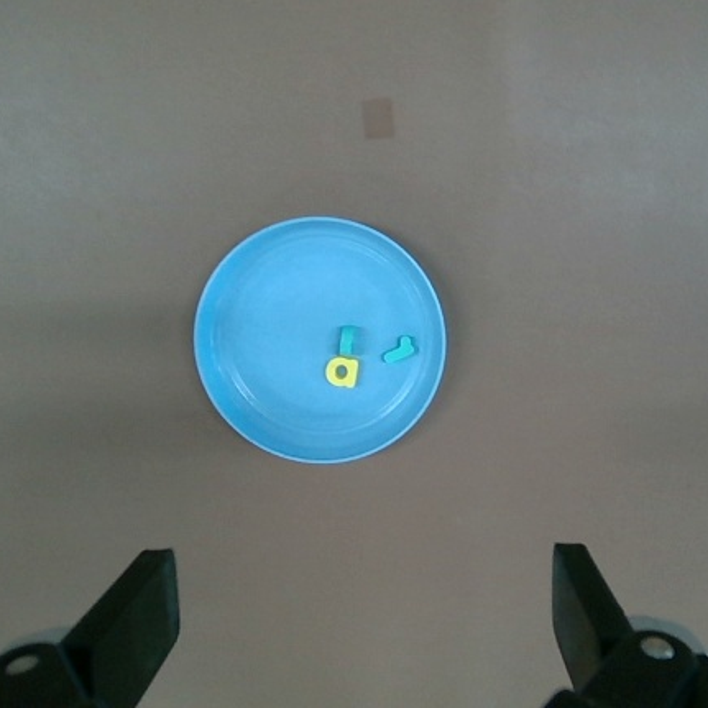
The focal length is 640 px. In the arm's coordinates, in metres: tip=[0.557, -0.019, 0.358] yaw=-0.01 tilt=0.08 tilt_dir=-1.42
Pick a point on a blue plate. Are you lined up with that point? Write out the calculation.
Blue plate: at (303, 280)
Where the gripper would land: (390, 323)
Gap right in the picture ~ -0.069 m
Gap up in the picture ~ 0.037 m
Picture right, in the arm's axes = (cos(yaw), sin(yaw)) = (cos(-0.01), sin(-0.01)) = (1.000, -0.010)
Picture up, in the arm's axes = (-sin(yaw), cos(yaw)) = (0.010, 1.000)
Move = gap right * picture right + gap up * picture up = -0.069 * (1.000, -0.010) + 0.037 * (0.010, 1.000) = (-0.069, 0.038) m
Target = tip + move = (0.557, -0.019) + (-0.069, 0.038) = (0.488, 0.019) m
Distance to move = sqrt((-0.069)**2 + 0.038**2) = 0.079 m
Lined up (within 0.02 m)? 0.079 >= 0.02, so no
